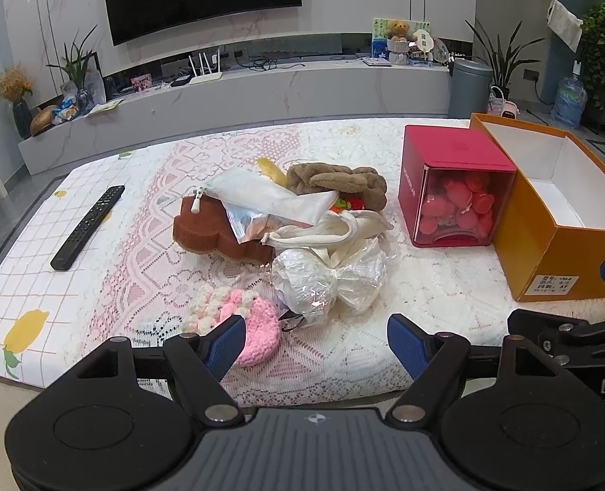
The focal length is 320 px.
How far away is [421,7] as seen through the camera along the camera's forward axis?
4.760ft

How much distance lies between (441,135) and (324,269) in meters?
0.227

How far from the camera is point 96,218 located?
463 mm

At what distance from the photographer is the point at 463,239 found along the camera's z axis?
0.367 meters

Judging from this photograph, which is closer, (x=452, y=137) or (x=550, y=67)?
(x=452, y=137)

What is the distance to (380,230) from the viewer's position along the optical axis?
33.0 centimetres

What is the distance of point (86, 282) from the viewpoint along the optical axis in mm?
367

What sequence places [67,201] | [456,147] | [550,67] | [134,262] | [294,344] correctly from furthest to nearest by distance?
[550,67], [67,201], [134,262], [456,147], [294,344]

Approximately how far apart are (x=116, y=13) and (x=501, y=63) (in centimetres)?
243.7

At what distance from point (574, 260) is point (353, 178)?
27.2cm

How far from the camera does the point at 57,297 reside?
1.143 feet

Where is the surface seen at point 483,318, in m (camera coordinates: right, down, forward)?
(0.188, 0.077, 0.288)

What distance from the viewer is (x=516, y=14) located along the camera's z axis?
1362 millimetres

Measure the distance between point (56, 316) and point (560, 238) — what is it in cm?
59.0

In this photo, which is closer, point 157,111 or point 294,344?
point 294,344

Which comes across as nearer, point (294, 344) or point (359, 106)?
point (294, 344)

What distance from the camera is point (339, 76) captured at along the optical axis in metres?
1.579

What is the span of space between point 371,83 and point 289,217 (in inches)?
63.59

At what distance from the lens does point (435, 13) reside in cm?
147.2

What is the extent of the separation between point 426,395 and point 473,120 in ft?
1.606

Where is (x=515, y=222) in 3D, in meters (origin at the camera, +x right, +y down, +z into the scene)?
(0.239, -0.025, 0.298)

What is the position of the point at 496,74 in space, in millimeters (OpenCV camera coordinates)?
(1267, -1140, 1585)

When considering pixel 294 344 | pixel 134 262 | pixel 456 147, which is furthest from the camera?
pixel 134 262
